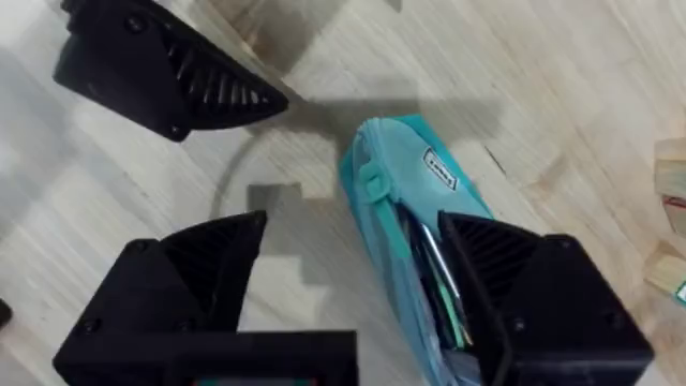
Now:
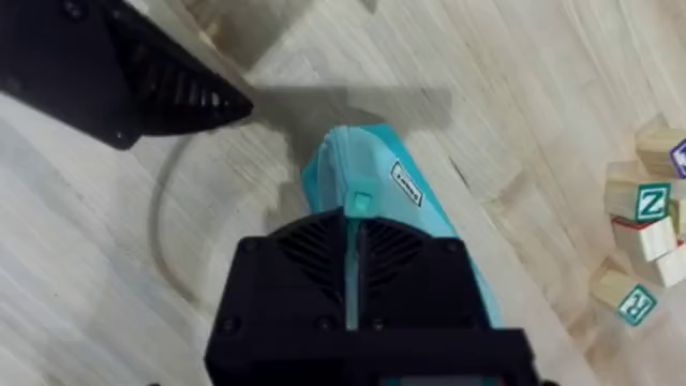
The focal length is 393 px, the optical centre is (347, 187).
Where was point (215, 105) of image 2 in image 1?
[255, 102]
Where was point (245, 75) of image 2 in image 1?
[283, 78]
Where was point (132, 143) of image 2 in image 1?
[184, 135]
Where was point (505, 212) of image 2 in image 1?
[545, 197]
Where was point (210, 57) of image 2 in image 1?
[251, 64]
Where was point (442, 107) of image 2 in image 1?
[472, 95]
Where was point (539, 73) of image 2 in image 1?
[572, 54]
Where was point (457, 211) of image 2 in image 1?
[494, 198]
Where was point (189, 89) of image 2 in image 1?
[231, 88]
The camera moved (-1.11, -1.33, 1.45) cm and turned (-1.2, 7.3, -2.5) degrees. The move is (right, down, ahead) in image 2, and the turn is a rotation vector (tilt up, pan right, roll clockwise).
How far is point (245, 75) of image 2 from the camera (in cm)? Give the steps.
In image 1: (283, 78)
Lens distortion: small
With the camera's turn undone = (283, 78) rotated by (1.2, -7.3, 2.5) degrees = (235, 62)
Shift in y = 62 - 75 = -13 px
Pixels from centre = 62 - 187 = -125 px
Depth = (focal length * move down - pixels from centre * move ahead) / shift = (393 * (-1.33) - (-125) * 1.45) / (-13) = (-522.69 - (-181.25)) / (-13) = -341.44 / (-13) = 26.3 cm
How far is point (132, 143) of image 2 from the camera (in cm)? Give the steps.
In image 1: (184, 135)
Lens distortion: small
With the camera's turn undone = (184, 135) rotated by (1.2, -7.3, 2.5) degrees = (124, 114)
Shift in y = 114 - 143 = -29 px
Pixels from centre = 114 - 187 = -73 px
Depth = (focal length * move down - pixels from centre * move ahead) / shift = (393 * (-1.33) - (-73) * 1.45) / (-29) = (-522.69 - (-105.85)) / (-29) = -416.84 / (-29) = 14.4 cm
